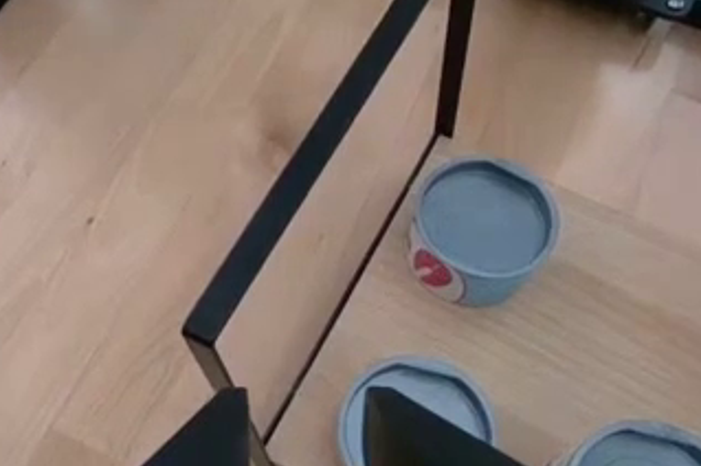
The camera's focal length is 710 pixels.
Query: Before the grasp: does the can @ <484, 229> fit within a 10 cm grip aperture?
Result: Yes.
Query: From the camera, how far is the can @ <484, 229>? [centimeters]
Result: 32.6
